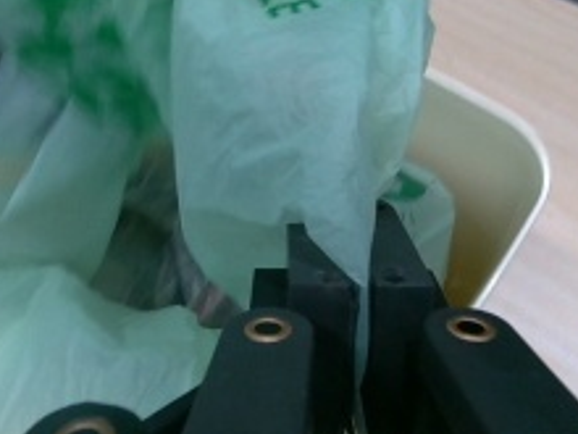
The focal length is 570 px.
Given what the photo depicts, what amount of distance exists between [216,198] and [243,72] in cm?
2.2

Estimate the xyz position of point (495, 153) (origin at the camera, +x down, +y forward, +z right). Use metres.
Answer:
(-0.022, 0.194, 0.070)

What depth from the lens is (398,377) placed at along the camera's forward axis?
0.082 m

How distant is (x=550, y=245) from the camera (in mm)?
317

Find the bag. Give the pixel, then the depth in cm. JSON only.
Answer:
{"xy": [282, 82], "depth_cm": 9.0}

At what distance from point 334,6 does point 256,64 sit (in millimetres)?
16

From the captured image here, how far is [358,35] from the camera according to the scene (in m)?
0.089

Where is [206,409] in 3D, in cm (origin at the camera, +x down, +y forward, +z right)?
(1.9, 5.8, -0.8)

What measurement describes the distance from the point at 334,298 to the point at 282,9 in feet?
0.153

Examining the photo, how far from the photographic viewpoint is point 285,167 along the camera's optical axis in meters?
0.092

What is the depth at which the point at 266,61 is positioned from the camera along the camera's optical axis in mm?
90

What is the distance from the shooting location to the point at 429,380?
6.9 centimetres

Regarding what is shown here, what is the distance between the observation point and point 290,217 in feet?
0.308

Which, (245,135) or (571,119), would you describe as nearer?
(245,135)

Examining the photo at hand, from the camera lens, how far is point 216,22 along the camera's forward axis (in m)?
0.091

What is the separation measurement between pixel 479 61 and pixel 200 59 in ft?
1.107

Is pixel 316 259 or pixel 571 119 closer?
pixel 316 259

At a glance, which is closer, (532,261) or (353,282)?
(353,282)
